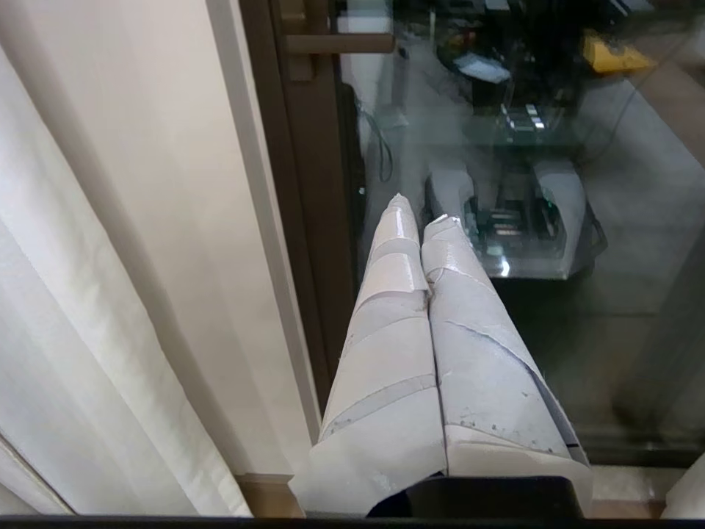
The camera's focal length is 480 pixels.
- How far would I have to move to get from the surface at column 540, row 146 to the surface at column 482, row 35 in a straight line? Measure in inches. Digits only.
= 7.4
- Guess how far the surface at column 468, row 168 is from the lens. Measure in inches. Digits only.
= 28.3
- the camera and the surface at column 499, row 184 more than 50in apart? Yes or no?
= No
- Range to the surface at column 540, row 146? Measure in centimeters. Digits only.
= 68.8
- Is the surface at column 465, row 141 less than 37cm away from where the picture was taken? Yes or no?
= No
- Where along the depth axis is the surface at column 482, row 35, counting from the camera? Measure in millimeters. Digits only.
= 586
